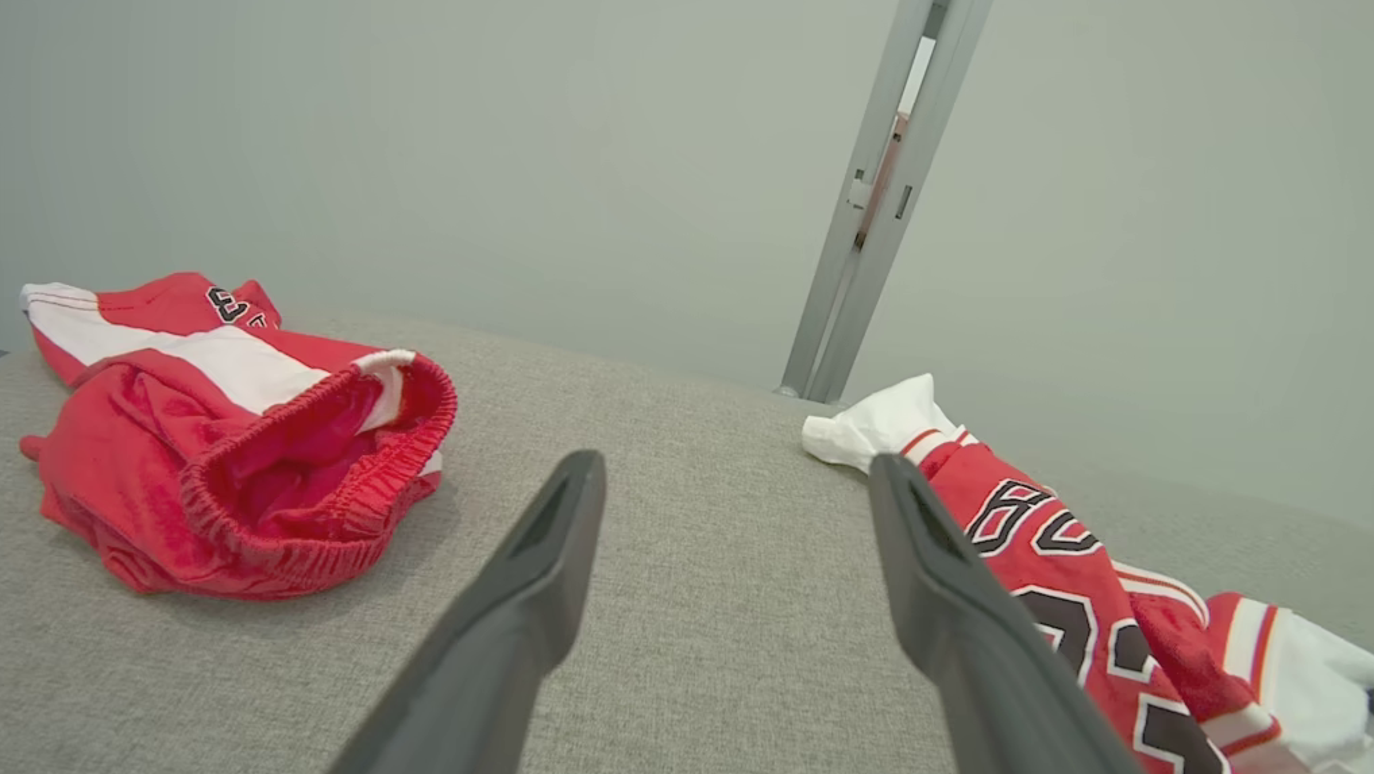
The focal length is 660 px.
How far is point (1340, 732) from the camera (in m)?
0.223
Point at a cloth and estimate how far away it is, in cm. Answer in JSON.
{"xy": [1223, 684], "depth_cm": 22.1}
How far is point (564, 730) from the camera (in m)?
0.222
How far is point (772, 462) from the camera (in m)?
0.395
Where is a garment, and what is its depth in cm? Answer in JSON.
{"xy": [239, 450], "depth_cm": 21.5}
